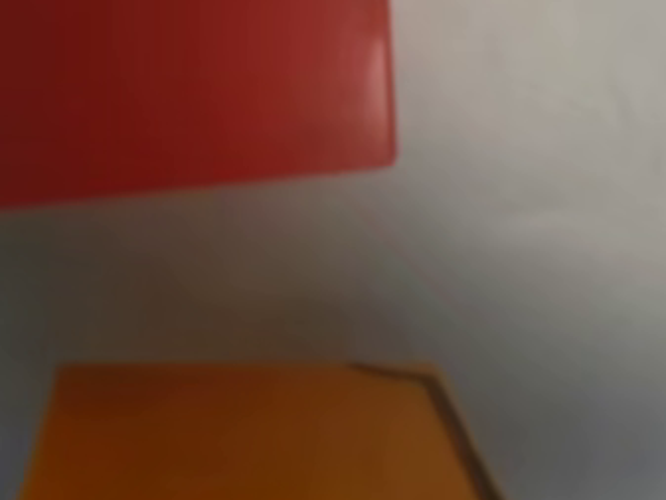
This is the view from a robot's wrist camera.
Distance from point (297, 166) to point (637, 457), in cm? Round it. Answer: 7 centimetres
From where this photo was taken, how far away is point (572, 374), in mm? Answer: 157 millimetres
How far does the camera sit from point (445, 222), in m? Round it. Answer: 0.15 metres
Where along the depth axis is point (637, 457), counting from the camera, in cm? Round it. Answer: 16 centimetres
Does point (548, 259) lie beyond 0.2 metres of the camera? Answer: no
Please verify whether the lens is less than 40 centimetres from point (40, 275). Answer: yes
